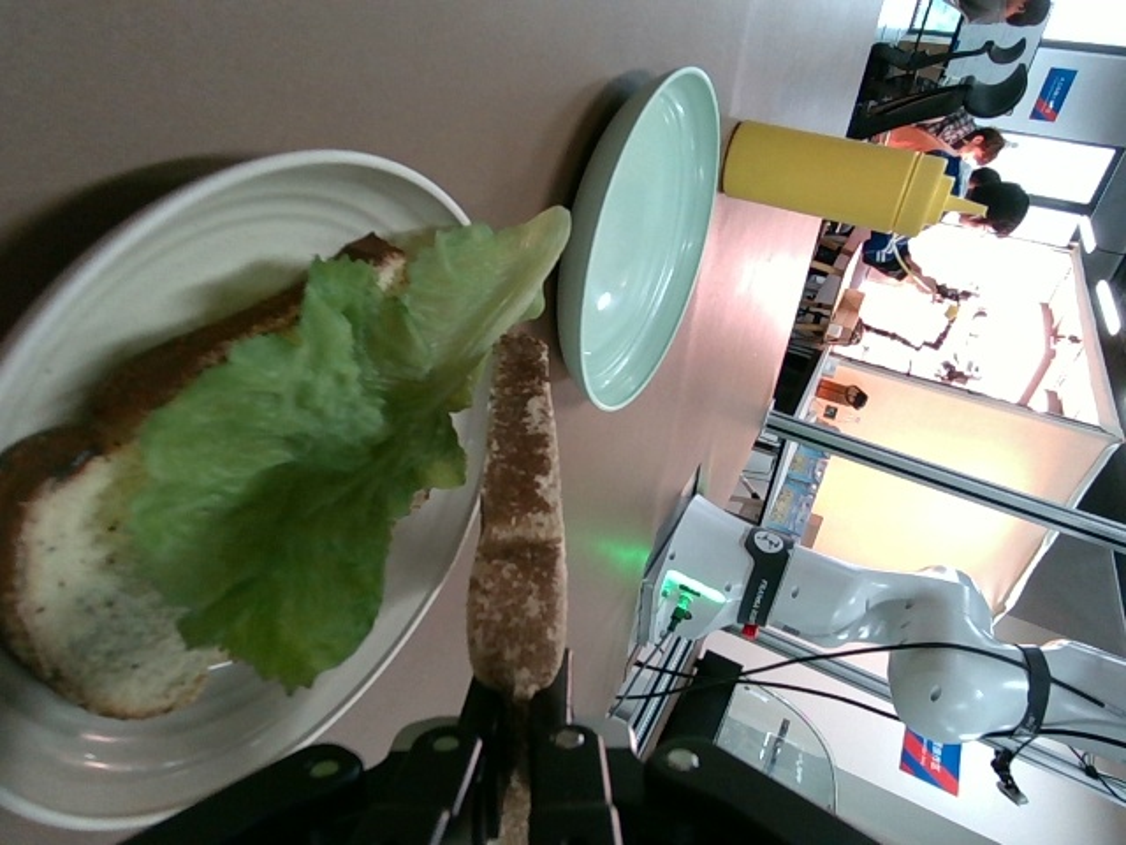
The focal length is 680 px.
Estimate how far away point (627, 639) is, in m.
0.87
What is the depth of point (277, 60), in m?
0.17
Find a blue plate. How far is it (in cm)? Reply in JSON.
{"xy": [646, 192], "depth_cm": 41.8}
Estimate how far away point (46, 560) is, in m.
0.14
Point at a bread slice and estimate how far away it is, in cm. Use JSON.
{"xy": [88, 625], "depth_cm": 15.9}
